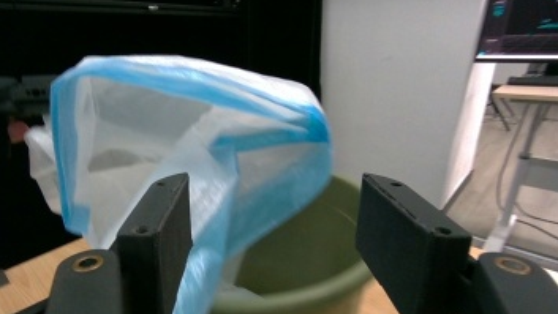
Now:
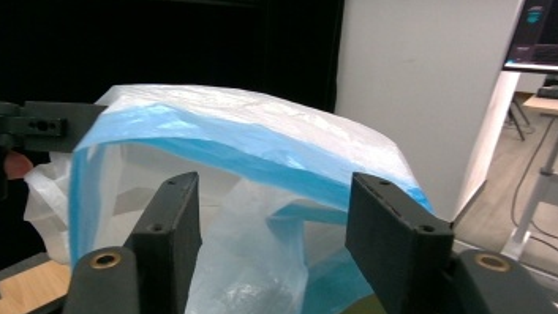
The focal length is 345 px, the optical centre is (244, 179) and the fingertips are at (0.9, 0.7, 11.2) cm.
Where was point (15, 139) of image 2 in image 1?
[16, 105]
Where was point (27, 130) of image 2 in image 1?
[25, 97]
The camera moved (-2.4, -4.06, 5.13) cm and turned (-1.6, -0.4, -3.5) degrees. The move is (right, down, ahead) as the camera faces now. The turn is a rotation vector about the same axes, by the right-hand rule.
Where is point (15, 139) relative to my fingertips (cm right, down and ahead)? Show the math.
Match in image 1: (16, 105)
Lens distortion: small
Corrected for the turn = (16, 105) rotated by (1.6, 0.4, 3.5) degrees = (23, 81)
Parallax in y = 81 - 139 = -58 px
Pixels from centre = 81 - 179 = -98 px
Depth = (focal length × move down - pixels from centre × move ahead) / parallax = (345 × (-4.06) - (-98) × 5.13) / (-58) = (-1400.7 - (-502.74)) / (-58) = -897.96 / (-58) = 15.5 cm
Right of the camera = (x - centre x) × depth / focal length = (15 - 244) × 15.5 / 345 = -10.3 cm
Down from the camera = (y - centre y) × depth / focal length = (139 - 179) × 15.5 / 345 = -1.8 cm
From the fingertips = (right, down, depth) - fingertips = (-10.3, -1.8, 15.5) - (0.9, 0.7, 11.2) = (-11.2, -2.5, 4.3) cm
Between the fingers? no
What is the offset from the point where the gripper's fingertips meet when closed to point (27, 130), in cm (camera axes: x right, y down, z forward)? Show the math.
Match in image 1: (25, 97)
Lens distortion: small
Corrected for the turn = (25, 97) rotated by (1.6, 0.4, 3.5) degrees = (32, 74)
Parallax in y = 74 - 130 = -56 px
Pixels from centre = 74 - 179 = -105 px
Depth = (focal length × move down - pixels from centre × move ahead) / parallax = (345 × (-4.06) - (-105) × 5.13) / (-56) = (-1400.7 - (-538.65)) / (-56) = -862.05 / (-56) = 15.4 cm
Right of the camera = (x - centre x) × depth / focal length = (27 - 244) × 15.4 / 345 = -9.7 cm
Down from the camera = (y - centre y) × depth / focal length = (130 - 179) × 15.4 / 345 = -2.2 cm
From the fingertips = (right, down, depth) - fingertips = (-9.7, -2.2, 15.4) - (0.9, 0.7, 11.2) = (-10.6, -2.9, 4.2) cm
Between the fingers? no
